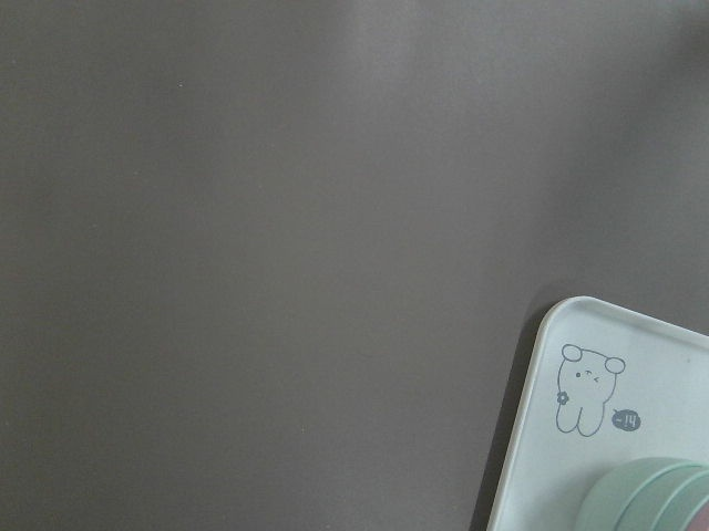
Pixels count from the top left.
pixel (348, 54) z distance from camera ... 32.1 cm
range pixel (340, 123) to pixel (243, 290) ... 11.9 cm
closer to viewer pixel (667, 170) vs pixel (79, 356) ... Pixel (79, 356)
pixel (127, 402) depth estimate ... 28.6 cm
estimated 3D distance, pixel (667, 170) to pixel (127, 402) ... 41.5 cm
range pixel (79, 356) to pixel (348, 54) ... 23.6 cm
